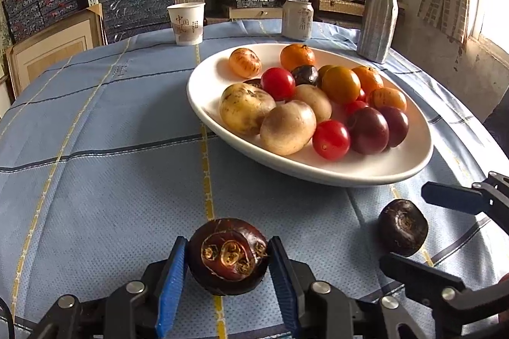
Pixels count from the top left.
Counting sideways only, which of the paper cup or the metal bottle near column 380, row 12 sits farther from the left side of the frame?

The metal bottle.

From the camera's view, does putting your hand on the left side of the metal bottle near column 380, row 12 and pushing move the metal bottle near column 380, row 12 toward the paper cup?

No.

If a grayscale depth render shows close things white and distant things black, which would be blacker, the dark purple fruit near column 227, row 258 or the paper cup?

The paper cup.

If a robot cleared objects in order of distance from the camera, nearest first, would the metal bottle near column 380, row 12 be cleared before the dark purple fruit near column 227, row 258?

No.

